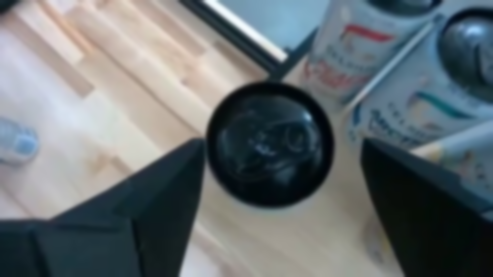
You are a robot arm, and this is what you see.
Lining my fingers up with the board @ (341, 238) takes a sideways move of 5.7 centimetres right.
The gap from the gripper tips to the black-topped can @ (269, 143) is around 2.9 centimetres.
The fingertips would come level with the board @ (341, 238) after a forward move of 11.0 centimetres.
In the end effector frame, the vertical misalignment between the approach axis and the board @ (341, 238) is 14.6 centimetres down.
